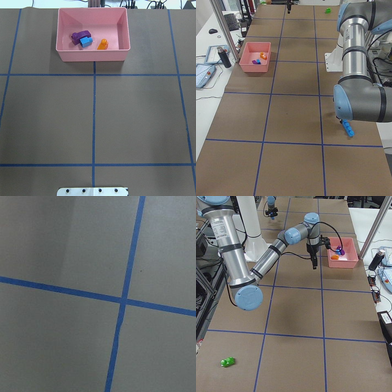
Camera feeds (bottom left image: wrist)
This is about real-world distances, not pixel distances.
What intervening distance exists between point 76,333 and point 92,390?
0.10 metres

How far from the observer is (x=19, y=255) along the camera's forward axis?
445 millimetres

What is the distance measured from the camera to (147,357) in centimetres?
42.0

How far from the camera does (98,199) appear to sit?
0.45 meters

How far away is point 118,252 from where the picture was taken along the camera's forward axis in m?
0.44

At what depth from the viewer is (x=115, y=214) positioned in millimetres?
446

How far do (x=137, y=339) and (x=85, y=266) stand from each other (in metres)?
0.15

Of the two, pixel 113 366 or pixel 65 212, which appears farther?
pixel 65 212

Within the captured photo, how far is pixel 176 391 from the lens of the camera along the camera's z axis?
1.354 feet

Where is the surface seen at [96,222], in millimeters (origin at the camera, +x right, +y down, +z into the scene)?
(-2, -124, 446)

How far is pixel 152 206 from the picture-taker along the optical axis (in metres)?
0.45

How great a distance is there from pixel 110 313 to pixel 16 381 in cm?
18.5

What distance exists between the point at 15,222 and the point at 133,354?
11.81 inches

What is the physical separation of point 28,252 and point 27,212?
7.1cm

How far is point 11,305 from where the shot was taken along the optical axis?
0.44 m

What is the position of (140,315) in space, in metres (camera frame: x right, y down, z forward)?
(0.072, 0.037, 0.427)

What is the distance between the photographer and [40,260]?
1.452ft

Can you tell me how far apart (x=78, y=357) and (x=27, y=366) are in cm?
8.3

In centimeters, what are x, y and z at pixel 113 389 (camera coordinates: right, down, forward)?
(2.6, 15.6, 41.7)
